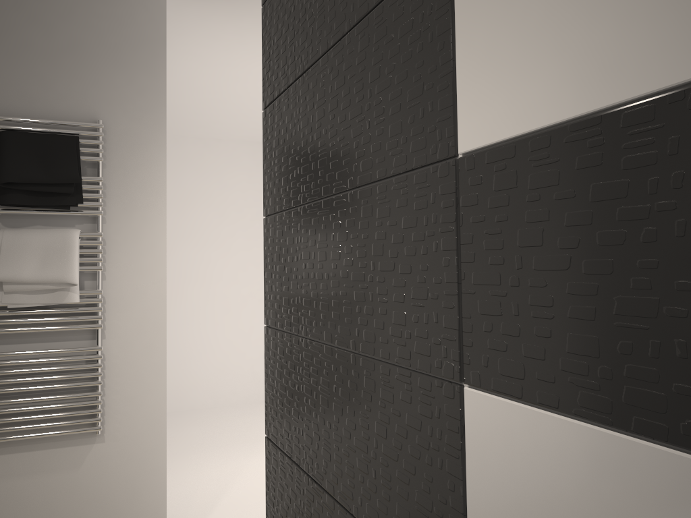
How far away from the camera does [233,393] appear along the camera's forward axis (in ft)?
18.6

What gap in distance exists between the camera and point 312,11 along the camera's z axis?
122cm

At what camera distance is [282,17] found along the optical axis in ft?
4.64

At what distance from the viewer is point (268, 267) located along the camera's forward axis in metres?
1.51

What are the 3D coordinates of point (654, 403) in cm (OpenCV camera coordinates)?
(25, 13, 48)

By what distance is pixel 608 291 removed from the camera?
52 cm

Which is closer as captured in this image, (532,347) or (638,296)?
(638,296)

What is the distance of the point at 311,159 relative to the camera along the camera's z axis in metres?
1.22

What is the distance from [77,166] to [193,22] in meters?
1.10

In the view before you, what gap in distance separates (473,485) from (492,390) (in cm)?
13

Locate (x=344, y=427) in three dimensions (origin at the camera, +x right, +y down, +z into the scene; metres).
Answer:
(0.00, 0.33, 1.06)

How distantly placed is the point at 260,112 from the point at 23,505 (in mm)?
3266

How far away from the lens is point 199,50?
342 centimetres

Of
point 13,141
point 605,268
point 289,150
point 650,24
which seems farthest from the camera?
point 13,141

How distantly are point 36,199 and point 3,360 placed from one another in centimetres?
64

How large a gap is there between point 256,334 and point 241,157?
1717mm

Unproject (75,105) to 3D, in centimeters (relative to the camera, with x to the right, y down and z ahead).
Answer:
(-112, -55, 247)

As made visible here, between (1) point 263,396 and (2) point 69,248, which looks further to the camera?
(1) point 263,396

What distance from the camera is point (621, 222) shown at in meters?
0.51

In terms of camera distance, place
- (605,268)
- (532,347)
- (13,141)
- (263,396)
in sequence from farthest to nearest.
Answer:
(263,396) → (13,141) → (532,347) → (605,268)

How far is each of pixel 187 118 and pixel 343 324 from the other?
13.9 feet

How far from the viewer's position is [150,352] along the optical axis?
2.54 m

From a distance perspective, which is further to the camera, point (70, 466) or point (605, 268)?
point (70, 466)
